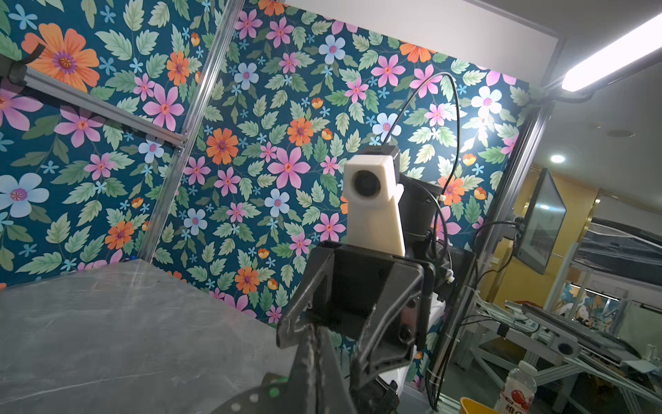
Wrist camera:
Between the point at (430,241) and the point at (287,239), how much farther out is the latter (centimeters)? Along the optical axis, the point at (287,239) is offset behind the point at (430,241) by 51.9 centimetres.
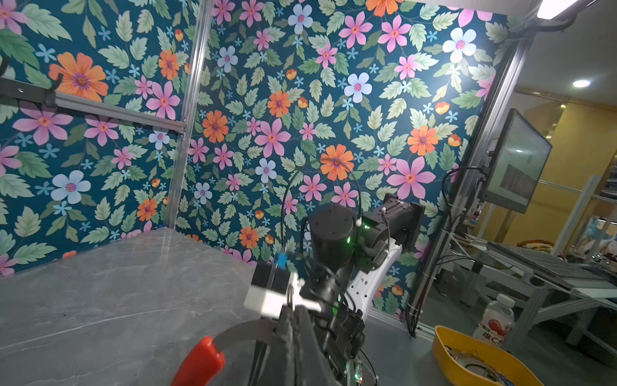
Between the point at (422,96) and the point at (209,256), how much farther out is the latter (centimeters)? Along the optical axis, the point at (209,256) is offset behind the point at (422,96) by 11.9 centimetres.
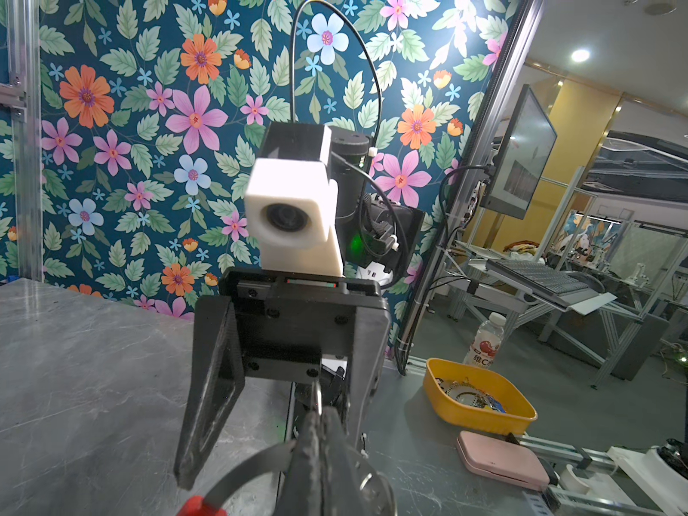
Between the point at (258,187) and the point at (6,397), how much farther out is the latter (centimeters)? Along the optical axis, the point at (6,397) is offset behind the point at (258,187) by 29.3 centimetres.
